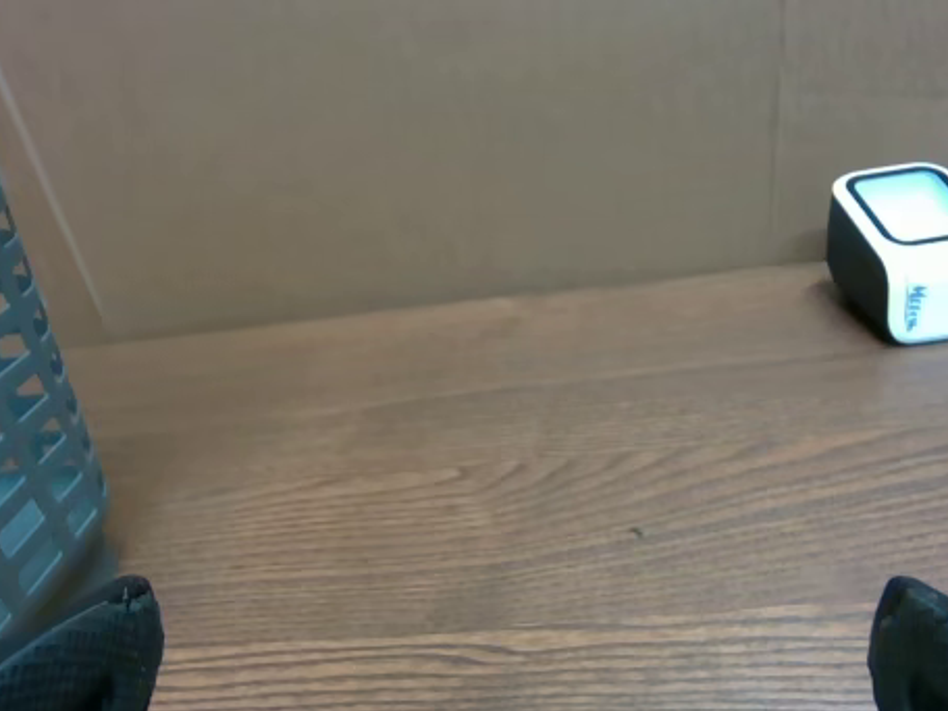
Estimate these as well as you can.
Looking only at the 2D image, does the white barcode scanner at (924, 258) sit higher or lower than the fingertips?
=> Higher
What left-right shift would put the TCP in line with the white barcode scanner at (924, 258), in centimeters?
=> Right: 27.2cm
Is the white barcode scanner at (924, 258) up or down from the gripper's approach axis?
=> Down
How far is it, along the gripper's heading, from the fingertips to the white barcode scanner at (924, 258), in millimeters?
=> 354mm
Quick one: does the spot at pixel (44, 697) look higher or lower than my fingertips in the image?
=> Lower
